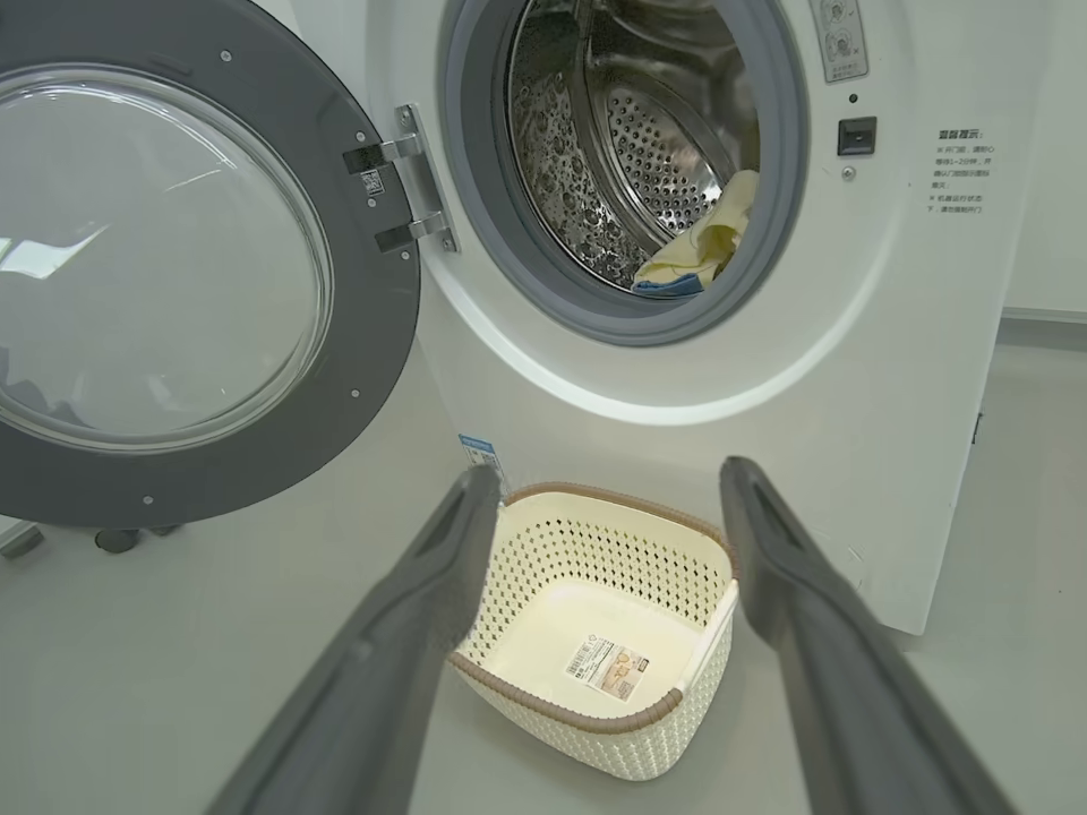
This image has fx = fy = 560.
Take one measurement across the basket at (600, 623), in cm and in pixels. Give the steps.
True size ~ 23.7 cm
Opposite edges: (558, 748), (642, 502)
Apparent size = sqrt((642 - 558)**2 + (748 - 502)**2) = 260 px
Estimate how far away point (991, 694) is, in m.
0.492
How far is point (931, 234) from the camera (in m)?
0.326
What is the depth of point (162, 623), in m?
0.774
